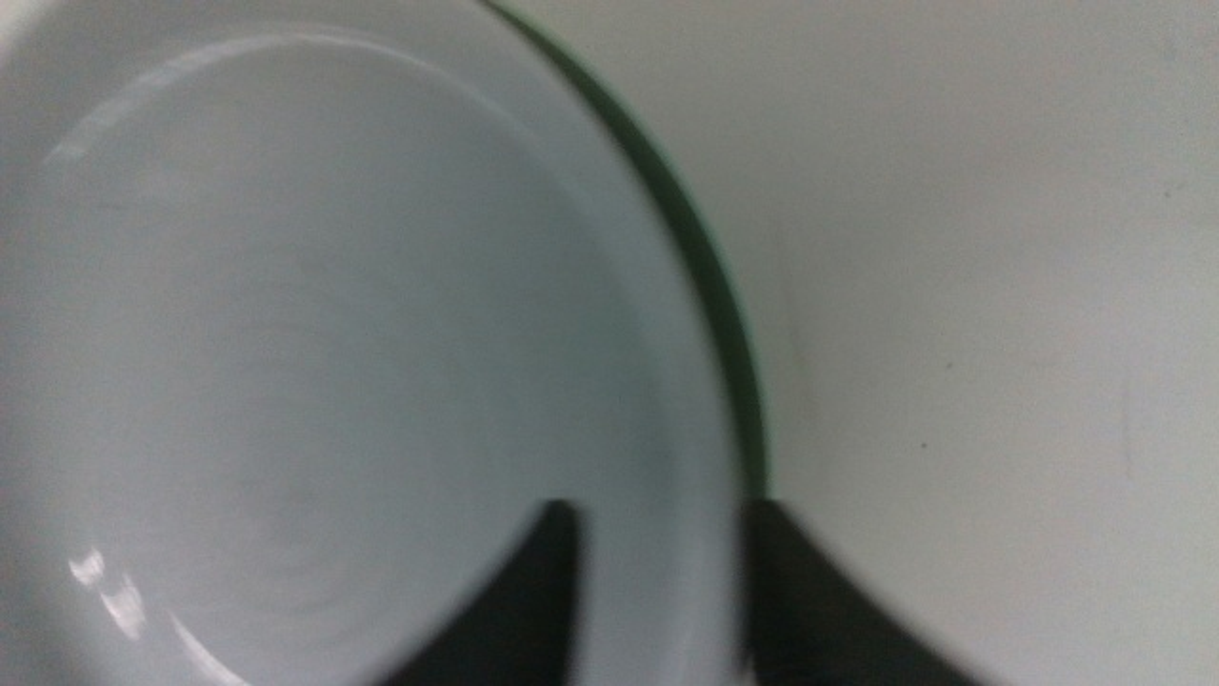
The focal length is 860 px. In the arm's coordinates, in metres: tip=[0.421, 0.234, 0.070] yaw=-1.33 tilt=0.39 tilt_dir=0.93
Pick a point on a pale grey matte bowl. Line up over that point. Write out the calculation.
Pale grey matte bowl: pixel (98, 572)
Going straight down, the gripper lands at: (713, 485)
Gap right in the image ≈ -0.134 m
Gap up in the image ≈ -0.024 m
Image right, in the arm's axes = (cos(yaw), sin(yaw)) = (cos(-1.33), sin(-1.33)) = (0.238, -0.971)
Image up, in the arm's axes = (-sin(yaw), cos(yaw)) = (0.971, 0.238)
Move = gap right × image right + gap up × image up = -0.134 × (0.238, -0.971) + (-0.024) × (0.971, 0.238) = (-0.055, 0.124) m
New position = tip + move = (0.421, 0.234) + (-0.055, 0.124) = (0.366, 0.358) m
Length of the move = √((-0.055)² + 0.124²) = 0.136 m
Lined up before moving (within 0.02 m)? 0.136 ≥ 0.02, so no
